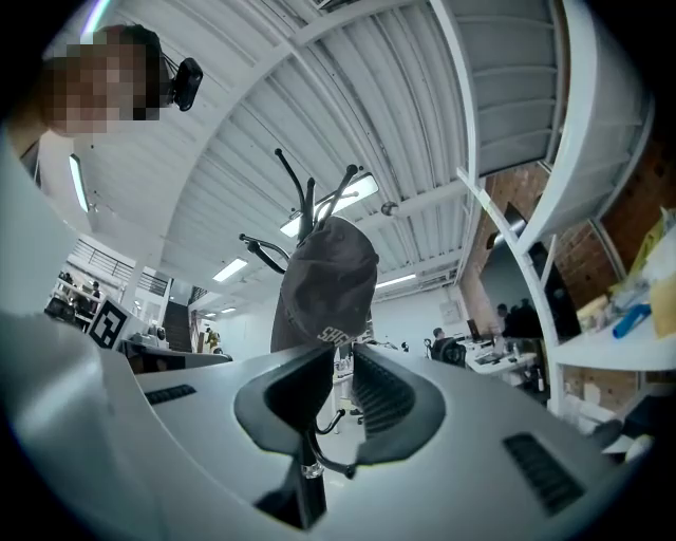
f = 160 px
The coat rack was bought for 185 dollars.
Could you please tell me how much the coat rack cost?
The coat rack cost 185 dollars.
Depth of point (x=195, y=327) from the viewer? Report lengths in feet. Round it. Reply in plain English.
Its depth is about 15 feet.
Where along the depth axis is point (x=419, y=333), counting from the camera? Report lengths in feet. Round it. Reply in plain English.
13 feet from the camera.
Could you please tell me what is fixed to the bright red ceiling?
The ceiling is white; lights are fixed to it.
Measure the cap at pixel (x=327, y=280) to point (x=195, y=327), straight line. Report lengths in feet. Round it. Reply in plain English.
roughly 24 feet
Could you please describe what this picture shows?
A wide-angle view from a gripper shows a dark cap on a coat rack in front of its two black fingers, in a bright workspace with a white ceiling, desks, stairs and a brick wall.
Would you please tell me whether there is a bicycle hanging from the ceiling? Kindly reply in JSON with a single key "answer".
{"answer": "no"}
